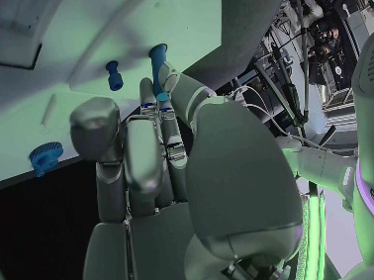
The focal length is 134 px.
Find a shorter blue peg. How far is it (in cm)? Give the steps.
Position in the image: (114, 75)
Edges: (111, 61), (117, 89)
Apparent size = sqrt((117 - 111)^2 + (89 - 61)^2) = 29 px
Real size ≈ 2.2 cm
Depth = focal length * real size / apparent size = 134 * 2.2 / 29 = 10.2 cm
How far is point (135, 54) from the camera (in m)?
0.115
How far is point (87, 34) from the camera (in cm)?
6.7
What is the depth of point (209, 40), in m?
0.188
